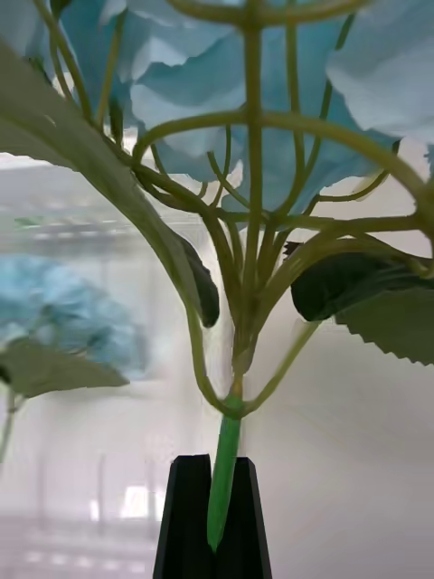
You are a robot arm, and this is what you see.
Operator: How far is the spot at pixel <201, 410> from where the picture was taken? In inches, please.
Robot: 12.4 inches.
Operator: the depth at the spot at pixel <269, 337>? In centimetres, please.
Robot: 31.9 centimetres.
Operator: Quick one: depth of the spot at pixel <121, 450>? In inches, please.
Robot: 12.7 inches.
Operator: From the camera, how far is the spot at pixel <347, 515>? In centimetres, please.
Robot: 29.6 centimetres.
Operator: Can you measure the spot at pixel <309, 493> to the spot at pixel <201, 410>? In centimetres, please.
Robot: 11.6 centimetres.
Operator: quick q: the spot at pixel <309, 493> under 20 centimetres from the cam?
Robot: No.
